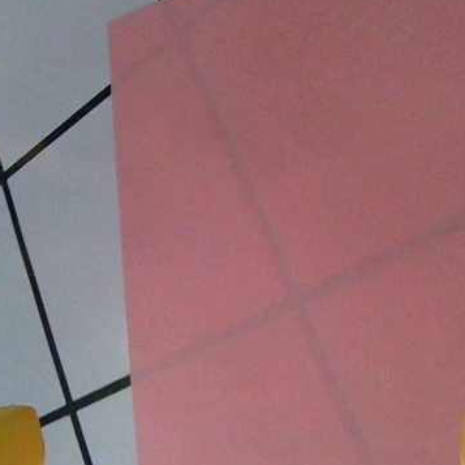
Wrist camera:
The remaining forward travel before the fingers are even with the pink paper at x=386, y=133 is 7.2 centimeters.
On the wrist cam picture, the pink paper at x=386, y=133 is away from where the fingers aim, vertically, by 3.5 centimeters up.
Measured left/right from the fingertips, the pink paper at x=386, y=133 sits 3.9 centimeters right.
